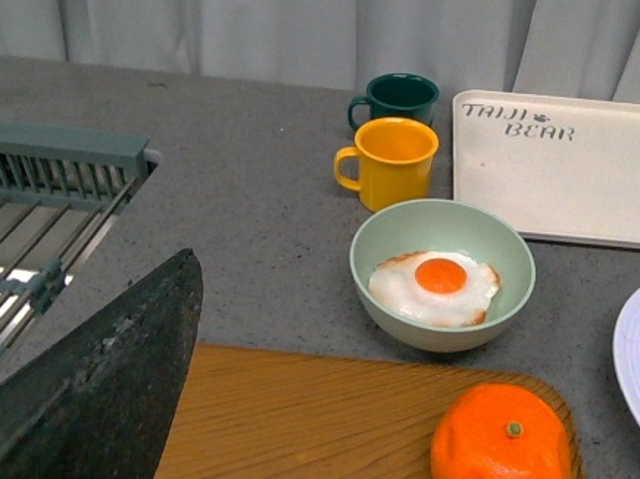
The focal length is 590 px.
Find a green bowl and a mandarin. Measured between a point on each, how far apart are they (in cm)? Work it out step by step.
Green bowl: pixel (442, 341), depth: about 38.0 cm
Mandarin: pixel (502, 450), depth: about 29.4 cm
Gap across the image: about 3.7 cm
Depth gap = 38.0 - 29.4 = 8.6 cm
Distance = sqrt(gap across the image^2 + depth gap^2) = sqrt(3.7^2 + 8.6^2) = 9.4 cm
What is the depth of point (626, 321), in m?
0.414
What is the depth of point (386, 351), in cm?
42.2
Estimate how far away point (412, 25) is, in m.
0.717
